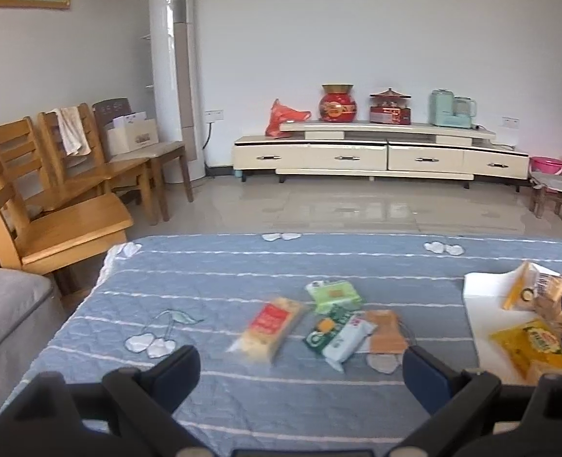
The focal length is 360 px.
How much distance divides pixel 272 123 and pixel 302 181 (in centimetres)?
47.4

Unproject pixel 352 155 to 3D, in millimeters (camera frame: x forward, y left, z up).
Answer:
(2383, -473, 491)

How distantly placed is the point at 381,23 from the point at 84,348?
2.571 metres

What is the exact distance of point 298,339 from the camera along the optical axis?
36.2 cm

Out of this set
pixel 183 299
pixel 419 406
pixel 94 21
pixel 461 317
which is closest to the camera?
pixel 419 406

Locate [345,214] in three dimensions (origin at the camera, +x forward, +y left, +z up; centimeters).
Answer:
(201.2, -35.9, 7.9)

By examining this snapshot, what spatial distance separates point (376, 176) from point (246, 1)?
1.613 meters

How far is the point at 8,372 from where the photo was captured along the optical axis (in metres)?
0.498

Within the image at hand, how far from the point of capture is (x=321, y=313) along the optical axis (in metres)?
0.394

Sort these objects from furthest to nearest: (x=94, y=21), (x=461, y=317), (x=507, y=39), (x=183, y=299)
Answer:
(x=507, y=39), (x=94, y=21), (x=183, y=299), (x=461, y=317)

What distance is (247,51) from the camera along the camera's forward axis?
2.431 m

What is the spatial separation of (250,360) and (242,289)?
5.32 inches

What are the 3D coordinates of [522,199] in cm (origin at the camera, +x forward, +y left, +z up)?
(206.3, -161.5, 23.6)

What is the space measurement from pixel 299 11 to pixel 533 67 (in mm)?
1758

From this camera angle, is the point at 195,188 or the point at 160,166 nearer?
the point at 160,166

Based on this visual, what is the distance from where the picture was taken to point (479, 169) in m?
2.235

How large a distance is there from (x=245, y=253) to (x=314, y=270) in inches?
4.65

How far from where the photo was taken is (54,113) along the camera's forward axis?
1557mm

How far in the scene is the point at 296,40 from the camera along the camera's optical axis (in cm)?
234.3

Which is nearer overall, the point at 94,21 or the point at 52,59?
the point at 52,59

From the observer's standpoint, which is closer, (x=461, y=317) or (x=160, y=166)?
(x=461, y=317)

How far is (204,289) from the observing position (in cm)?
46.8

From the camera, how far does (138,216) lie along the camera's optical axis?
210.7cm
